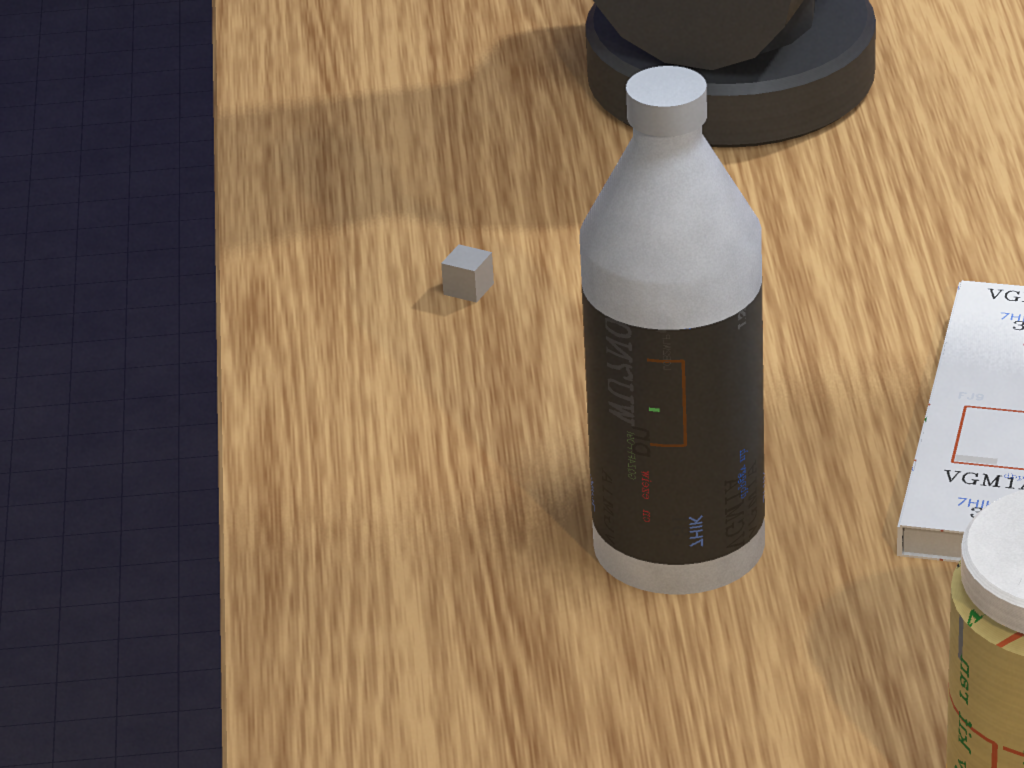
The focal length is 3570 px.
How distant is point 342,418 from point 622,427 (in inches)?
7.46

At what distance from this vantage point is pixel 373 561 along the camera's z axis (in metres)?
1.456

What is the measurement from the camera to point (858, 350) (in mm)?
1563

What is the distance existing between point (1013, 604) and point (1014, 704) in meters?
0.041

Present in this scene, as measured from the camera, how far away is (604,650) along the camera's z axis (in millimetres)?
1402

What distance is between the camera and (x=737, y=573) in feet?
4.701

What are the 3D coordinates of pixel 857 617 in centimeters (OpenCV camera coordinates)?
(13.6, 9.2, 141.1)

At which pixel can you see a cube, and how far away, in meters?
[467, 273], 1.602 meters

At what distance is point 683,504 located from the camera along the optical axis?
1403 mm

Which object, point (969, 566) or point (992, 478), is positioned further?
point (992, 478)

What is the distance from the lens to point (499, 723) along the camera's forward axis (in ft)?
4.491

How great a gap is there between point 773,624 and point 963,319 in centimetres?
20.9

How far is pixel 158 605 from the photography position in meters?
2.963

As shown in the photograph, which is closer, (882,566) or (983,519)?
(983,519)

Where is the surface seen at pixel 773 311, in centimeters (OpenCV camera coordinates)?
(11.6, -3.2, 159.2)

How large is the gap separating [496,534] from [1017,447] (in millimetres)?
218

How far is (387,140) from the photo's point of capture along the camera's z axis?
1.730 metres

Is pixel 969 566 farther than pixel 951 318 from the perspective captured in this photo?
No
